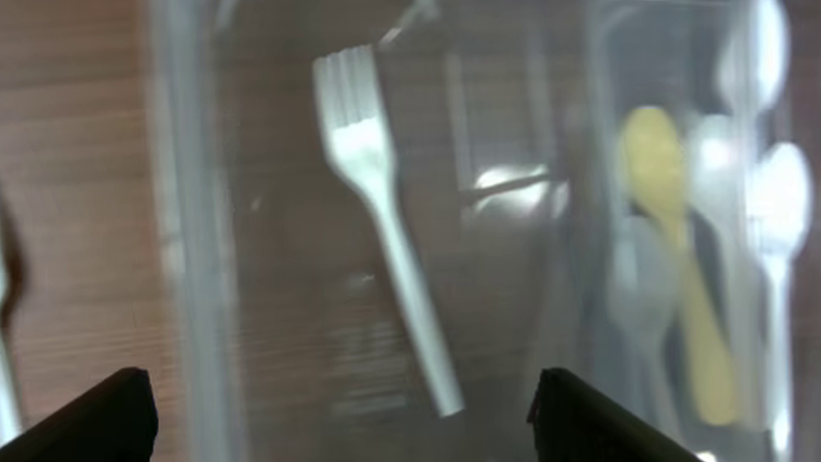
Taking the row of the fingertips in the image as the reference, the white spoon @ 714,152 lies above it.
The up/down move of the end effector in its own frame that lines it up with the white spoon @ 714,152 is 26 millimetres down.
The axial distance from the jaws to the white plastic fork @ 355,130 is 171 millimetres.
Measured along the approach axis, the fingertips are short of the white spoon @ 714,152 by 182 millimetres.
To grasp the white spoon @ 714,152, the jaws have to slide right.
